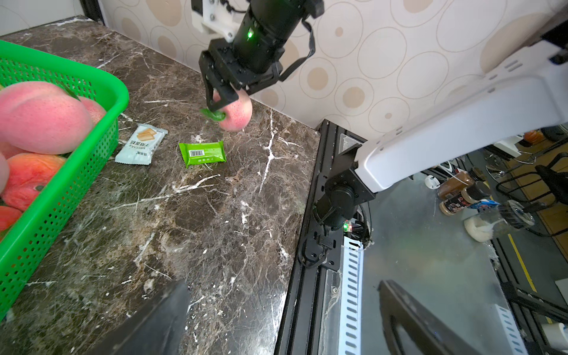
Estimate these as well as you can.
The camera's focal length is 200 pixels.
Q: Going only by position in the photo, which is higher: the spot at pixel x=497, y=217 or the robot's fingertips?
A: The spot at pixel x=497, y=217.
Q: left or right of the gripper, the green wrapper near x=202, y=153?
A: Left.
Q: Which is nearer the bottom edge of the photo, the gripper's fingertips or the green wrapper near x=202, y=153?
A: The gripper's fingertips.
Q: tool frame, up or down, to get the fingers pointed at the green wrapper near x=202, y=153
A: Down.
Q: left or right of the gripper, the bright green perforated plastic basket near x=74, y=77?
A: Left.
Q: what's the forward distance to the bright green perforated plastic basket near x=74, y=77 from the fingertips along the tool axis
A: 27.6 cm.
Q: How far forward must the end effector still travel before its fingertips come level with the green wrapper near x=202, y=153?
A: 30.1 cm.
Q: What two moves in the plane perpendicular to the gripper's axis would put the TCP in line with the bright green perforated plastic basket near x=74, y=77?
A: 32.0 cm to the left, 7.7 cm up.
